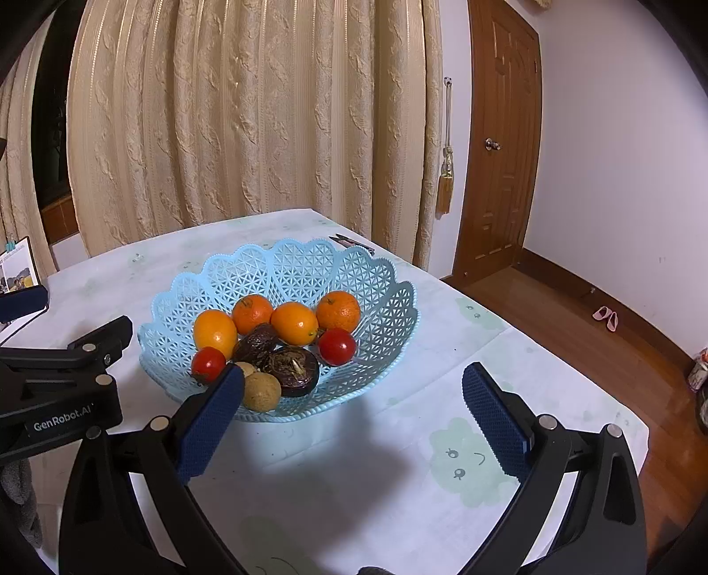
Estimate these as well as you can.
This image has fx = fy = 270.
What's the z-distance of the red tomato at <337, 346> from the camera (m)?
Answer: ~0.197 m
Check whether the red tomato at <337, 346> measures more than 0.017 m from side to side. Reply YES or NO.
Answer: YES
what's the real distance the light blue lattice basket at <293, 270> to the red tomato at <337, 346>
[m]
Answer: ~0.119 m
